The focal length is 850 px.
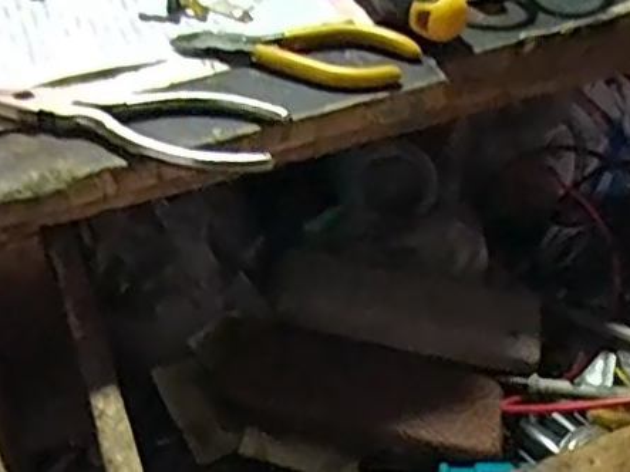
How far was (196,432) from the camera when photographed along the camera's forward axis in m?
0.441

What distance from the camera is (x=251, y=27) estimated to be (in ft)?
1.370

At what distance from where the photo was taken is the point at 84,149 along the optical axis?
346 mm

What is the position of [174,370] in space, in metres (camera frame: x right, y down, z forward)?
(-0.076, 0.073, 0.455)

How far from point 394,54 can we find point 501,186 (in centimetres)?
19.1

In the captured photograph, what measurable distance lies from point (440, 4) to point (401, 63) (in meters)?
0.031

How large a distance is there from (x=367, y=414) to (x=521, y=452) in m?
0.085

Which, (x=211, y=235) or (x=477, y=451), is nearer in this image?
(x=477, y=451)

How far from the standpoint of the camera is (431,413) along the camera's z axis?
44.0 centimetres

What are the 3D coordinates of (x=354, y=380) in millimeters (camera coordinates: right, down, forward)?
(21, 77, 451)

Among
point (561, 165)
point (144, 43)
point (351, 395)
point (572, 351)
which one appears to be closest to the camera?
point (144, 43)

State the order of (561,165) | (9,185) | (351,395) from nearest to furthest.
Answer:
1. (9,185)
2. (351,395)
3. (561,165)

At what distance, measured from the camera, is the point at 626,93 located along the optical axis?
538 mm

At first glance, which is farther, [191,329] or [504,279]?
[504,279]

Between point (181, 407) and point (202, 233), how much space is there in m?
0.096

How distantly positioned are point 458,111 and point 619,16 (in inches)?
3.82

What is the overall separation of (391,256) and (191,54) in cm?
18.2

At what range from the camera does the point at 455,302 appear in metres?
0.490

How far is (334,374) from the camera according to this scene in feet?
1.482

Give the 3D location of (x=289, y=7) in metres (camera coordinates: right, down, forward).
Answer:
(-0.013, -0.116, 0.428)

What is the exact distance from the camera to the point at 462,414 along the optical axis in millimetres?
440

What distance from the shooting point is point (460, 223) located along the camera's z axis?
531 millimetres

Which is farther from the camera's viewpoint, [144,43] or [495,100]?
[495,100]
